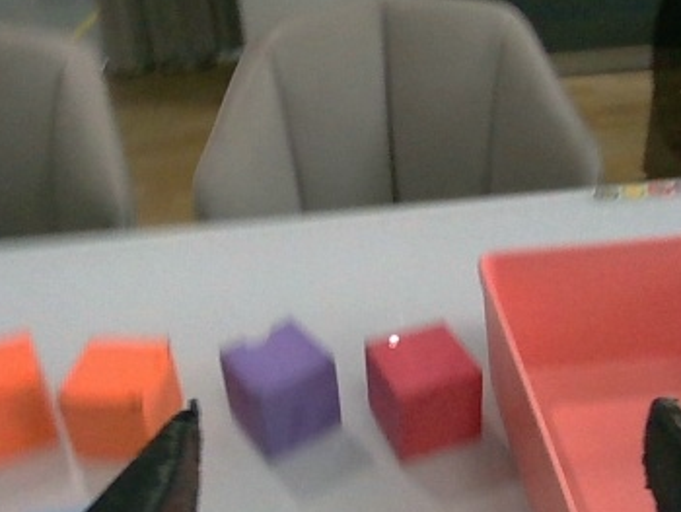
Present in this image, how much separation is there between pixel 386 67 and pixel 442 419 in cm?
60.0

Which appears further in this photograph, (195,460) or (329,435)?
(329,435)

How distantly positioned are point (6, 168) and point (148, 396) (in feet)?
1.989

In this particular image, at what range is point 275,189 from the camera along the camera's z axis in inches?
38.15

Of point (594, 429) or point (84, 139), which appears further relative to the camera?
point (84, 139)

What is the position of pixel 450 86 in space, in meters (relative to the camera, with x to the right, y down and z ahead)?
(0.139, -0.214, 0.982)

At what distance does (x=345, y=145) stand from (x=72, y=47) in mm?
363

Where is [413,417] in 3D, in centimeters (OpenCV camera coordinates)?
(4.7, 10.4, 50.2)

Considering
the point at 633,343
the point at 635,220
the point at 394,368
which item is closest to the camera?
the point at 394,368

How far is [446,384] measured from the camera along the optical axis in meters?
0.500

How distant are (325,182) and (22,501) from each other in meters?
0.608

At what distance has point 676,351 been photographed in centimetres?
57.8

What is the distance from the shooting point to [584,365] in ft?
1.884

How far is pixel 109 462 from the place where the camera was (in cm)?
52.7

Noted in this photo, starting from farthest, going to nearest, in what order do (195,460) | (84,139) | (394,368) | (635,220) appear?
(84,139)
(635,220)
(394,368)
(195,460)

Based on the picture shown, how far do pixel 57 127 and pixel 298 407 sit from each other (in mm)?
603

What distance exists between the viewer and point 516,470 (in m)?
0.501

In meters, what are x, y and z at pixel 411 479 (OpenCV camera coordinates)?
(0.046, 0.144, 0.501)

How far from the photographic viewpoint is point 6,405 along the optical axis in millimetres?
532

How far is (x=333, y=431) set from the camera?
53.9 centimetres

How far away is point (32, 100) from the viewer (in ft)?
3.165

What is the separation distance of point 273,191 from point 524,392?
614mm
